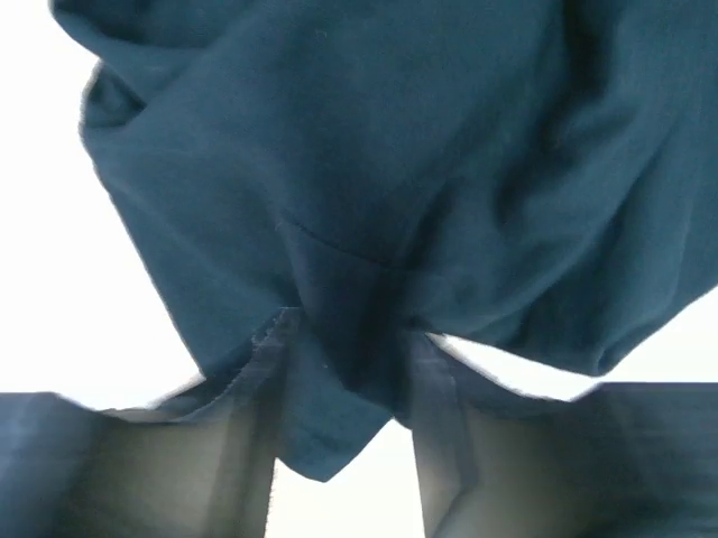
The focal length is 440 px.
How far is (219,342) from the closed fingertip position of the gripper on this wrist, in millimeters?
63

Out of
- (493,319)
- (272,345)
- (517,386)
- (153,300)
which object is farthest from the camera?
(153,300)

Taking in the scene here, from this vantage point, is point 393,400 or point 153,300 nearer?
point 393,400

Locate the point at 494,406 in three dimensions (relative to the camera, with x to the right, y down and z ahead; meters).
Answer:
(0.023, 0.023, 0.075)

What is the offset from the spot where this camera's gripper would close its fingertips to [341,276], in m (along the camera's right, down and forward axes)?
(-0.003, -0.017, -0.004)

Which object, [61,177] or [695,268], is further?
[61,177]

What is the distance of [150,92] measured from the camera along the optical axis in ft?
0.49

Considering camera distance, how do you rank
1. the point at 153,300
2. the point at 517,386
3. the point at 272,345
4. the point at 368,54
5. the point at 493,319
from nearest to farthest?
the point at 272,345 → the point at 368,54 → the point at 493,319 → the point at 517,386 → the point at 153,300

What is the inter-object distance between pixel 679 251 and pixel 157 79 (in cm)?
18.0

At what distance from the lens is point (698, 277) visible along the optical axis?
14.9cm

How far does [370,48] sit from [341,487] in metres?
0.19

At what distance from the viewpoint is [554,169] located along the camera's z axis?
0.13 meters

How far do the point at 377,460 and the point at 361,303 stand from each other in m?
0.10

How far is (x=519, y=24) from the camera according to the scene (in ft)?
0.42

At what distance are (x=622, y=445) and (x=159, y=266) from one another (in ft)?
0.57

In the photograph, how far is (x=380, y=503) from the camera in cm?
21.2

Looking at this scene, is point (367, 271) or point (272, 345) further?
point (367, 271)

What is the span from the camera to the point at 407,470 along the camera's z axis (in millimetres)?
206

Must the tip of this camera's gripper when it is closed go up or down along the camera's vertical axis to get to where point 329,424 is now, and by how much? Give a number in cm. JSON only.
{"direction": "down", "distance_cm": 3.6}

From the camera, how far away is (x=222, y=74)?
136 millimetres

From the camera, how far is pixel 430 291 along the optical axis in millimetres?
144

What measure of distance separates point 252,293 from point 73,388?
137 mm

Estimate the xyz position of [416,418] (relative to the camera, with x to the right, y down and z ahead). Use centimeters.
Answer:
(1.3, 3.3, 9.8)

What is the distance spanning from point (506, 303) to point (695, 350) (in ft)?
0.30

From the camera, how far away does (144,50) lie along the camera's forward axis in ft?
0.49

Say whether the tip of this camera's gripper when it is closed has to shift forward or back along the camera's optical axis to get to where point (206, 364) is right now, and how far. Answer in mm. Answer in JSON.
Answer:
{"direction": "forward", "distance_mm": 37}

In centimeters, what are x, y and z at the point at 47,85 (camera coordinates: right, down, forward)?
(-13.8, -8.2, 19.3)
